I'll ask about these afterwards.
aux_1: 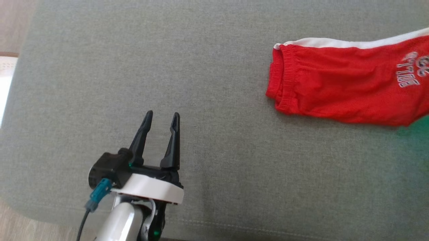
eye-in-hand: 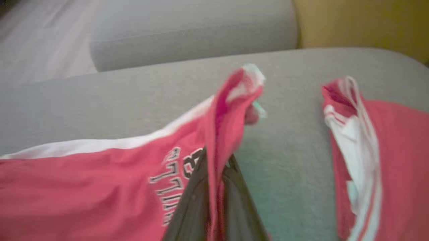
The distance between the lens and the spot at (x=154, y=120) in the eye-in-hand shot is 208 mm.
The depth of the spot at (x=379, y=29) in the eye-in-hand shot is 298 mm.
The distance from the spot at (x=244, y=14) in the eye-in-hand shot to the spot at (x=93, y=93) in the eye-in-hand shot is 355 mm.
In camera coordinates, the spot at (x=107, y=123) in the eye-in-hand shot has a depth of 215 mm.
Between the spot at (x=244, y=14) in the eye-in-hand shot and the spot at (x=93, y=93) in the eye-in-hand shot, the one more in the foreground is the spot at (x=93, y=93) in the eye-in-hand shot.
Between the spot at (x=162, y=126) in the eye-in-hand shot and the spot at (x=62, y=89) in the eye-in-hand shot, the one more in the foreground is the spot at (x=162, y=126) in the eye-in-hand shot.
